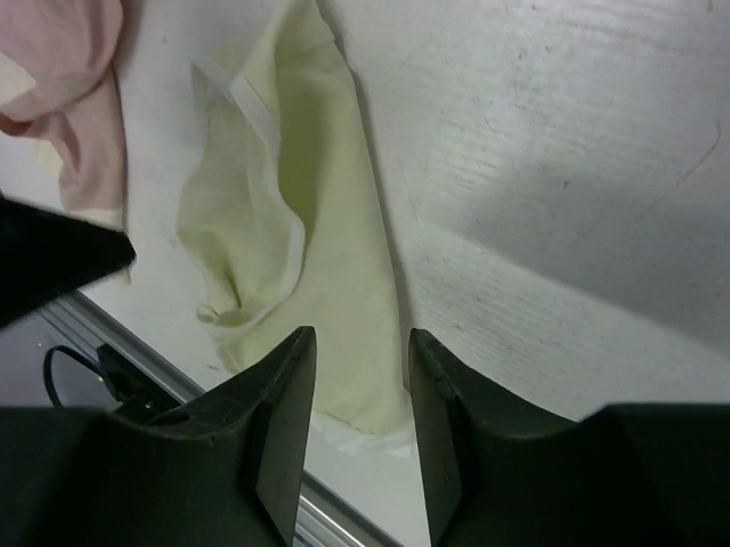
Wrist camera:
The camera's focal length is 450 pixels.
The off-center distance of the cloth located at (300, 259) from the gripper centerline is 29 millimetres to the left.
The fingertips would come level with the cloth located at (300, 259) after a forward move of 74 millimetres.
